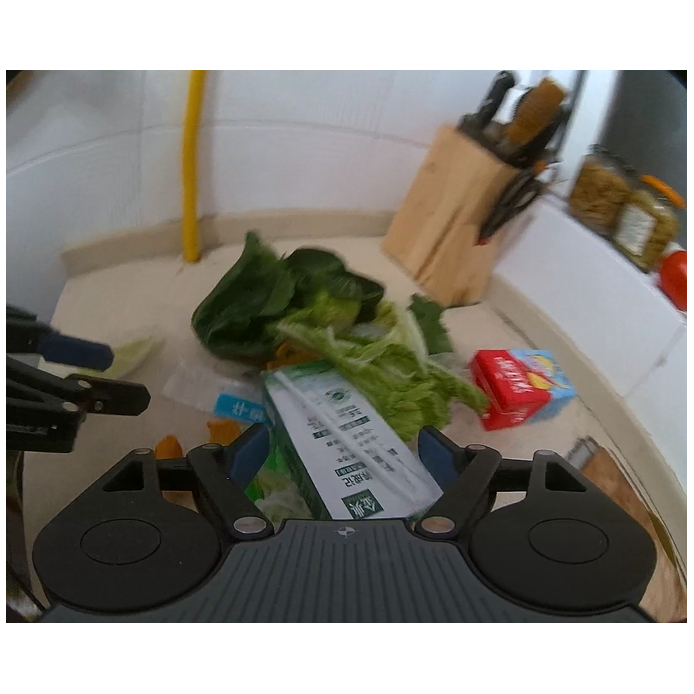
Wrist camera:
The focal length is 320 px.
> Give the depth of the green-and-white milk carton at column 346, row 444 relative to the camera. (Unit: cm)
15.9 cm.
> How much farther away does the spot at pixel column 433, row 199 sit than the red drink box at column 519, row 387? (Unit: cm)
9.9 cm.
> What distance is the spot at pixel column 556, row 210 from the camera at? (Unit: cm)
30.8 cm.
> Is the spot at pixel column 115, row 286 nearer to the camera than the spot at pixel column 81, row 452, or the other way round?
The spot at pixel column 81, row 452.
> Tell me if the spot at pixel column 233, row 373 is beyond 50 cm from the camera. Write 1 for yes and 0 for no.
0
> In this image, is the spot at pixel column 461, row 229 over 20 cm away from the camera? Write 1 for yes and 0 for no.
1
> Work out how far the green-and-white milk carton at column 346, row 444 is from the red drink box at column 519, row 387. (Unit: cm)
17.8 cm.
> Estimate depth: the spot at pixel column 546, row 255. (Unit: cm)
33.9 cm.
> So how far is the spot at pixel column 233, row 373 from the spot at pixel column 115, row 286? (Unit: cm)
21.2 cm.
